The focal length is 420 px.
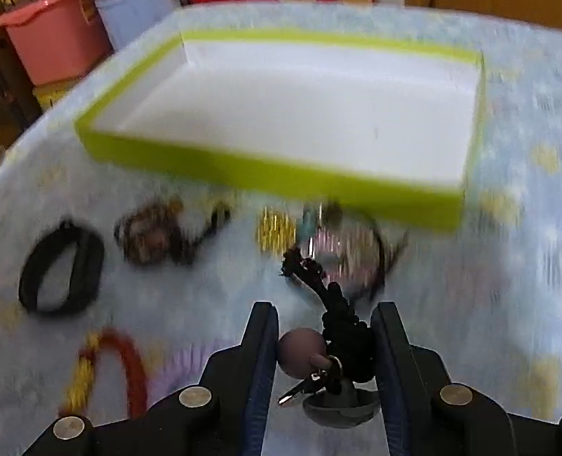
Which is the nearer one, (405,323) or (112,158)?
(405,323)

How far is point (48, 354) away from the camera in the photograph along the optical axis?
19.8cm

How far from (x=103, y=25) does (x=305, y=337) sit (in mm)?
967

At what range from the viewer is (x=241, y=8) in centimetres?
46.8

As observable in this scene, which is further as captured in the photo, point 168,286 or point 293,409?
point 168,286

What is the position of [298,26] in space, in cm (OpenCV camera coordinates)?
(1.5, -20.8, 40.2)

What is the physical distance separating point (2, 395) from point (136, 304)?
0.10 meters

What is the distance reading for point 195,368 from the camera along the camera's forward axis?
7.11 inches

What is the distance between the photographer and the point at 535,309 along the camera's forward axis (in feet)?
0.56

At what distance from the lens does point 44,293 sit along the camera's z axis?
22.6cm

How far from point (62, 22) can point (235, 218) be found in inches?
31.29

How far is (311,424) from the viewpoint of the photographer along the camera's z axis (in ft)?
0.52

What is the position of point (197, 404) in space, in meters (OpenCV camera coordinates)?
(-0.016, 0.033, 0.074)

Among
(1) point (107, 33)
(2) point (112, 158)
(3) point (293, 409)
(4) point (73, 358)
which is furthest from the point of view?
(1) point (107, 33)

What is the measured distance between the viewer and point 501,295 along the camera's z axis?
0.18 m

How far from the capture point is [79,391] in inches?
7.01

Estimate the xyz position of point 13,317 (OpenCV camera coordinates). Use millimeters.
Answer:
(-165, 56, 218)

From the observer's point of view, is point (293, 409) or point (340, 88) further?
point (340, 88)

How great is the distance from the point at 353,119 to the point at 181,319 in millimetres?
173

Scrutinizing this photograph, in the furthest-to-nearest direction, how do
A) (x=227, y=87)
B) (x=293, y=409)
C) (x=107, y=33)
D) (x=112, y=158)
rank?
(x=107, y=33) > (x=227, y=87) > (x=112, y=158) > (x=293, y=409)

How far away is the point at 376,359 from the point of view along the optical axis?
10.7 cm

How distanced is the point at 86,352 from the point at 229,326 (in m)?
0.08

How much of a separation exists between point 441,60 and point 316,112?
102 millimetres
